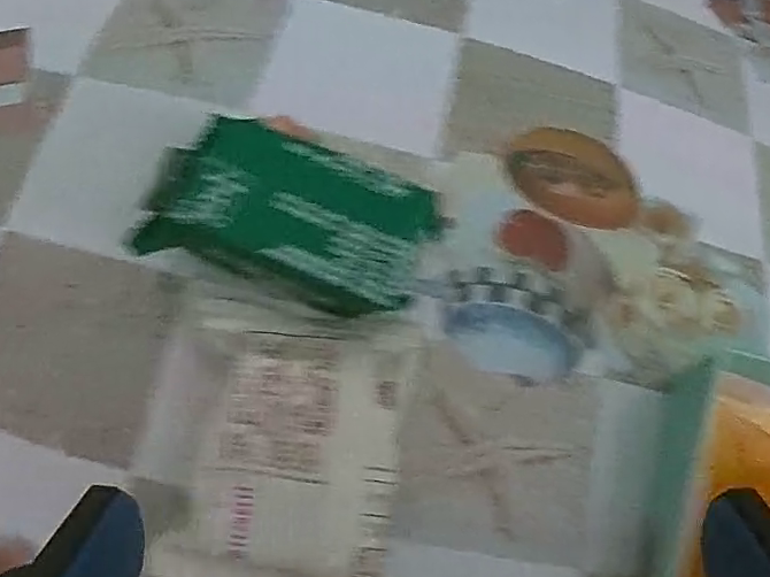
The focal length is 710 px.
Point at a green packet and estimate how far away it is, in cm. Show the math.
Location: (321, 225)
Opposite edges: (269, 284), (313, 143)
Apparent size = sqrt((313 - 269)**2 + (284 - 143)**2) = 148 px
Actual size ~ 4.4 cm
Distance from the camera = focal length * actual size / apparent size = 710 * 4.4 / 148 = 21.1 cm
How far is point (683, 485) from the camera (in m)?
0.187
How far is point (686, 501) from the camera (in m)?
0.182
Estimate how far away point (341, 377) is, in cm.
18.9
